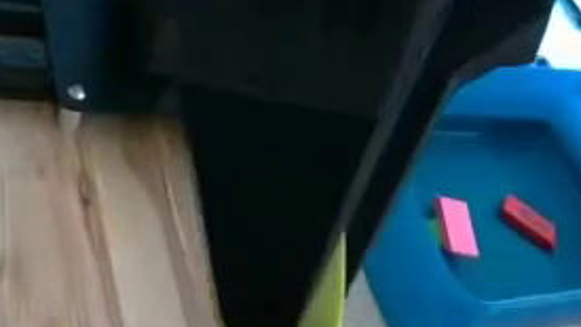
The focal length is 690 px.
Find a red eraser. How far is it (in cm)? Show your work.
Location: (520, 216)
Endpoints: (503, 205), (555, 241)
Apparent size = sqrt((555 - 503)^2 + (241 - 205)^2) = 63 px
Actual size ≈ 4.6 cm
Depth = focal length * actual size / apparent size = 690 * 4.6 / 63 = 50.4 cm
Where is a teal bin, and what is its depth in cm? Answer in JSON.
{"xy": [539, 140], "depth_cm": 56.1}
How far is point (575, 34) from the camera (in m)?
2.772
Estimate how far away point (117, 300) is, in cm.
35.0
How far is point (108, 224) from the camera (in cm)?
37.5
